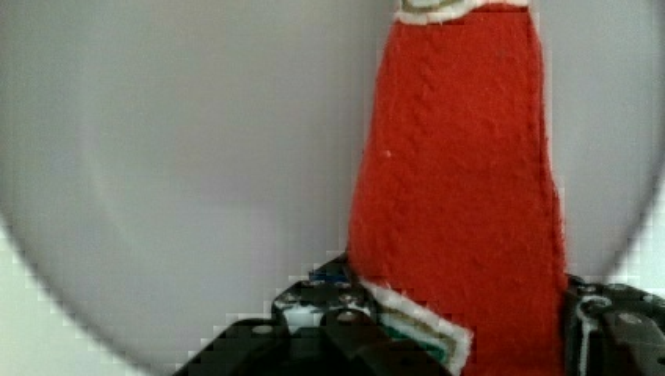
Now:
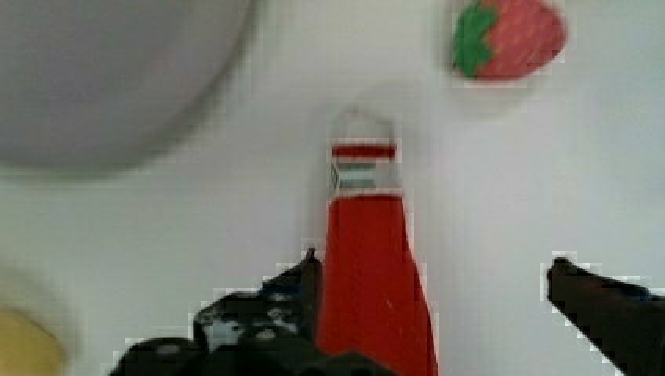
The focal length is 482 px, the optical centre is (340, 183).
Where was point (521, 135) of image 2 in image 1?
out of view
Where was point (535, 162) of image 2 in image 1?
out of view
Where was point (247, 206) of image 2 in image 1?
out of view
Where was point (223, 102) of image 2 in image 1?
out of view
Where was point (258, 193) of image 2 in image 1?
out of view
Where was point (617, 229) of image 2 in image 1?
out of view
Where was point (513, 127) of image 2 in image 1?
out of view
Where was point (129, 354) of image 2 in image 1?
on the gripper
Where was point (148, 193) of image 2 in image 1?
out of view
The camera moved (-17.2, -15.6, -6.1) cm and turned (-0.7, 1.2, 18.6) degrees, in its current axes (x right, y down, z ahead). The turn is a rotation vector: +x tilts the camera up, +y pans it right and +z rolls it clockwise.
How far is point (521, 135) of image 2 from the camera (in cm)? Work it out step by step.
Same point in image 1: out of view, so can't triangulate
Estimated depth: about 26.2 cm
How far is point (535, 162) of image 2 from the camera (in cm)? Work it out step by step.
Same point in image 1: out of view, so can't triangulate
Estimated depth: about 26.0 cm
